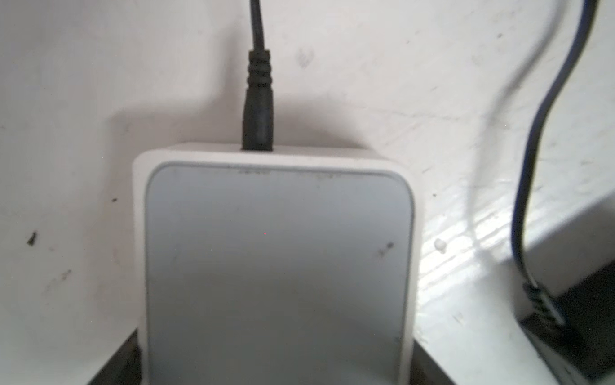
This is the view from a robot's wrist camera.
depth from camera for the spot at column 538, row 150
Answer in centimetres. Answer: ~10.1 centimetres
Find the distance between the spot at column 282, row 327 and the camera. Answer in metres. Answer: ~0.076 metres
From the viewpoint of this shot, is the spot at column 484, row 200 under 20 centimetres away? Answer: Yes
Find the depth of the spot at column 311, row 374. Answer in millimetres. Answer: ~80 millimetres
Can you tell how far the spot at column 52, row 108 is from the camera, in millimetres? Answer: ~84 millimetres
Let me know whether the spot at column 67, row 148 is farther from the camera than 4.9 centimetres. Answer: Yes
